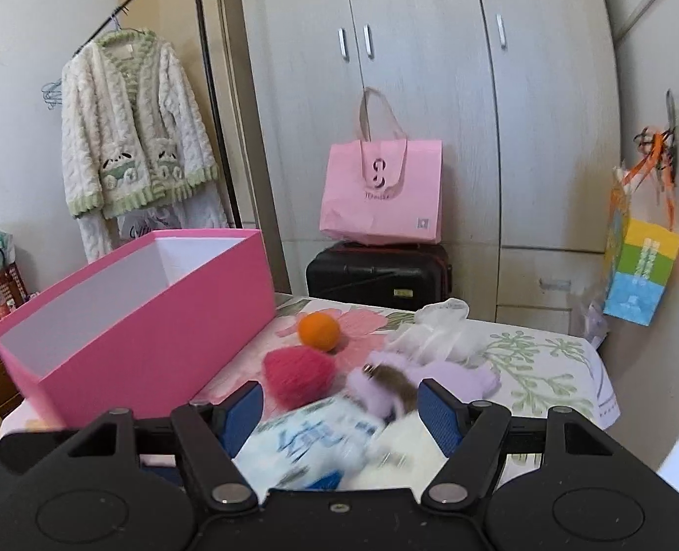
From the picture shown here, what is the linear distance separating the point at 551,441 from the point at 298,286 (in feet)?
4.06

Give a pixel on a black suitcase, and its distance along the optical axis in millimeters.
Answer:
[379,275], 883 millimeters

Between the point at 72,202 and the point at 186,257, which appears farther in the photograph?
the point at 72,202

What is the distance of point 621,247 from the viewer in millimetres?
474

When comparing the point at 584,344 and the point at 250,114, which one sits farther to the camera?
the point at 250,114

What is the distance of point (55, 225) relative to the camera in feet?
4.23

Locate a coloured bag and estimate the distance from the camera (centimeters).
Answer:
(640,265), 45.1 centimeters

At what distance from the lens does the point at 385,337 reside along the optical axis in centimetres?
37.3

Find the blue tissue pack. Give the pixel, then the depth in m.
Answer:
(305,442), 0.231 m

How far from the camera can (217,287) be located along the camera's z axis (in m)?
0.34

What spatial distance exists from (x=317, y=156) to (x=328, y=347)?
82.2cm

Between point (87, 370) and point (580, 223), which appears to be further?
point (580, 223)

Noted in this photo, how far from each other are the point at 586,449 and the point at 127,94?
1338 mm

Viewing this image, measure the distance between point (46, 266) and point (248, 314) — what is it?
59.13 inches

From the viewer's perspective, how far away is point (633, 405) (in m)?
0.53

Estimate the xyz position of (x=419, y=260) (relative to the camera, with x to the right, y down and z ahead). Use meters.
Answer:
(0.195, -0.038, 0.881)

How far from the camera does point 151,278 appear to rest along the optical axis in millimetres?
485

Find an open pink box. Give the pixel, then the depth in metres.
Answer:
[148, 319], 0.264 metres

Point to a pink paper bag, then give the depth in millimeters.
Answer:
(384, 191), 898 millimeters

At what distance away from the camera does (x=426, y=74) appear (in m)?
0.84

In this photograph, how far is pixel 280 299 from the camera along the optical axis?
47.9cm

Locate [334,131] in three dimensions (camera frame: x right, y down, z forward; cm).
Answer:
(-1.5, -41.6, 100.4)

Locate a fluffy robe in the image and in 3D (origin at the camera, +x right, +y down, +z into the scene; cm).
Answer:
(133,147), at (-65.8, -42.6, 100.3)
